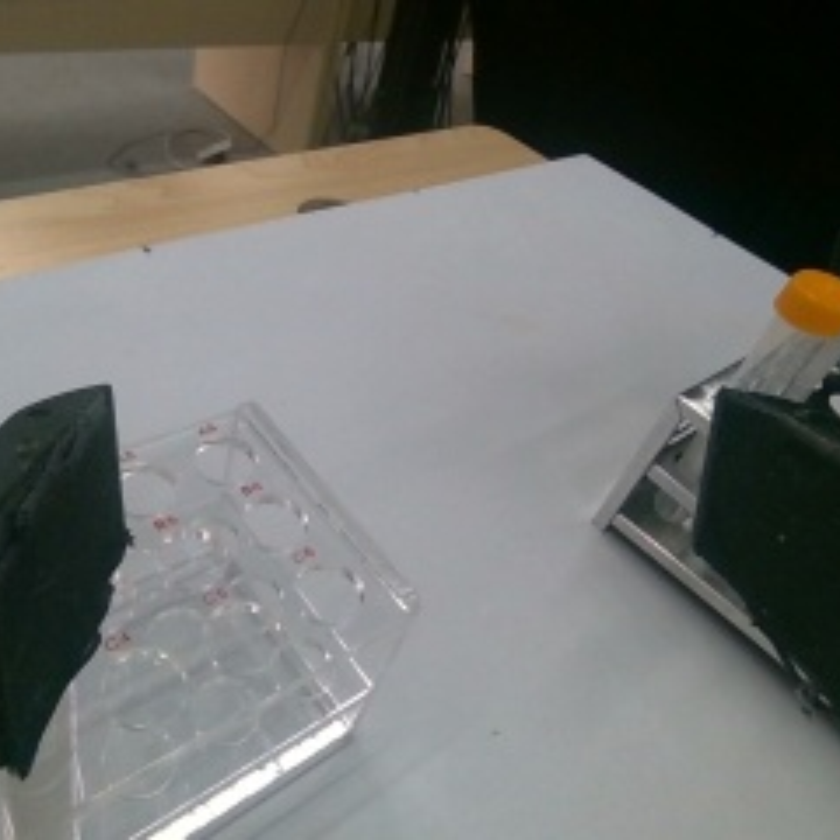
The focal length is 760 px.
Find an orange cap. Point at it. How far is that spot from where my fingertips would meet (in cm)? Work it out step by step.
Where the fingertips would meet: at (399, 433), depth ~ 11.2 cm
Orange cap: at (820, 302), depth ~ 22.4 cm
Ahead = object depth - fingertip depth = 22.4 - 11.2 = 11.2 cm
Right of the fingertips ~ 13.5 cm
Down from the fingertips ~ -3.7 cm
Total distance = sqrt(ahead**2 + right**2 + down**2) = sqrt(11.2**2 + 13.5**2 + (-3.7)**2) = 17.9 cm
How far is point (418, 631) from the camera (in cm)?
26.3
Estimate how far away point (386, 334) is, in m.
0.386
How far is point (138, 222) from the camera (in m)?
0.454
